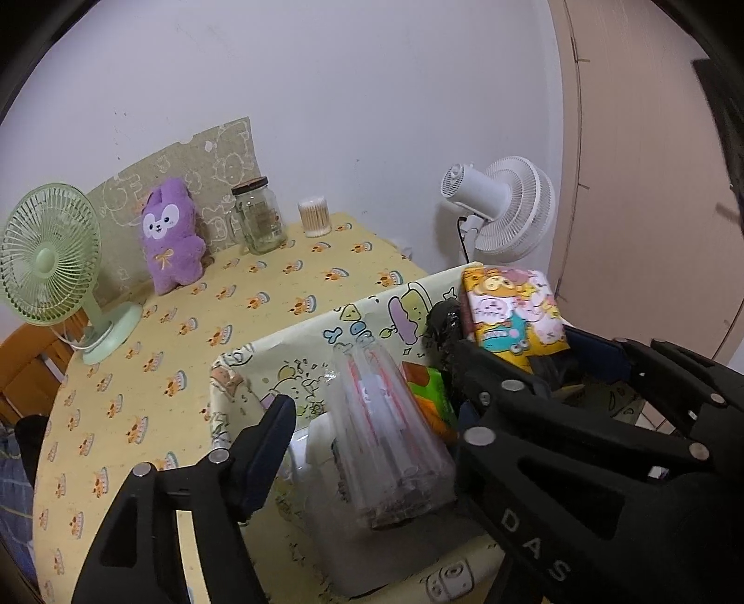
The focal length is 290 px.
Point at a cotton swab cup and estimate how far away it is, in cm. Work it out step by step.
Pixel: (315, 217)
Edges: (301, 221), (329, 214)
Span in the image = sqrt((329 - 301)**2 + (221 - 214)**2) = 29 px
Physical span ~ 5.5 cm
Distance from the camera = focal length * physical span / span in the image = 290 * 5.5 / 29 = 55.0 cm
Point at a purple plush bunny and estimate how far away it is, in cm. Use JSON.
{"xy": [170, 237], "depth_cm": 41.3}
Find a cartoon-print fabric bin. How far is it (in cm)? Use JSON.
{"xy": [298, 344], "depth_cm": 16.2}
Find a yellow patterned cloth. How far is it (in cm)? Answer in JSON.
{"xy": [186, 334], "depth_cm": 34.1}
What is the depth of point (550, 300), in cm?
12.8
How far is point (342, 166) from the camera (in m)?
0.582
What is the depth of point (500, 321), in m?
0.122
